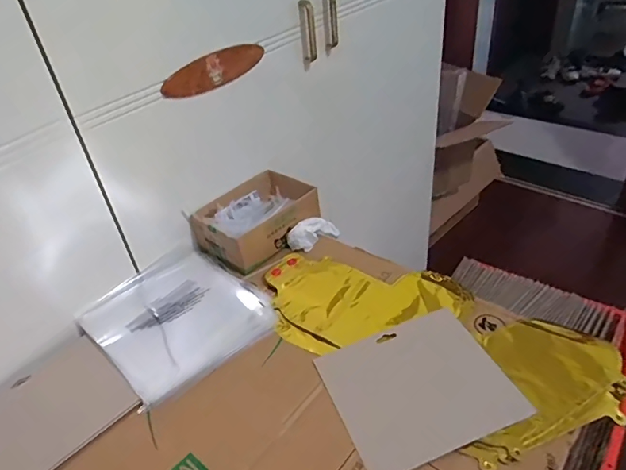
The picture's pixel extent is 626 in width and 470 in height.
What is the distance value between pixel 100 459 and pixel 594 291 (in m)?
2.38

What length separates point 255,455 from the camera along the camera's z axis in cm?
50.4

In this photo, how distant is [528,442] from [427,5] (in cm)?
100.5

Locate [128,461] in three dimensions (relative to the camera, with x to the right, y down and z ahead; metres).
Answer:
(-0.203, 0.249, 0.501)

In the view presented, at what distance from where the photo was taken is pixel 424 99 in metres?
1.37

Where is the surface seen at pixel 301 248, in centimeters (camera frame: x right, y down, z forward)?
(-2.1, 2.3, 76.6)

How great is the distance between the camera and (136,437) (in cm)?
52.1

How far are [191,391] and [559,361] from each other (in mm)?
443

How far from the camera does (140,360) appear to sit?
60.2 cm

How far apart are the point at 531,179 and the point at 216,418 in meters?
2.42

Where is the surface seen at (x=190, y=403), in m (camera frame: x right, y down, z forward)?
(-0.148, 0.202, 0.549)

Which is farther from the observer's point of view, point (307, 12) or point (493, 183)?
point (493, 183)

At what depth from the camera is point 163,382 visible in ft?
1.88

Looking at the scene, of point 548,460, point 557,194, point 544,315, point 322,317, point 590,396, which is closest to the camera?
point 548,460

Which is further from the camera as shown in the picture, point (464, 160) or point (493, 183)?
point (493, 183)

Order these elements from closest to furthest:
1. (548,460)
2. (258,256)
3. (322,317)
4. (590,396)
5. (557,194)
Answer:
(548,460) → (590,396) → (322,317) → (258,256) → (557,194)

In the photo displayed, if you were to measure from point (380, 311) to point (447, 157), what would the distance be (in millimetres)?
1111

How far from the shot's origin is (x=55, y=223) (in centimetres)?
62.2

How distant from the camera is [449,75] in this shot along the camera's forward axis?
1.65 meters

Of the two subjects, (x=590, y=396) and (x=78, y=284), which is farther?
(x=78, y=284)

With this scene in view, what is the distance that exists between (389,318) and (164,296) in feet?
1.13

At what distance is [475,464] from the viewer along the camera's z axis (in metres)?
0.48

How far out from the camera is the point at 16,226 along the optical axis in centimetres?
59.5
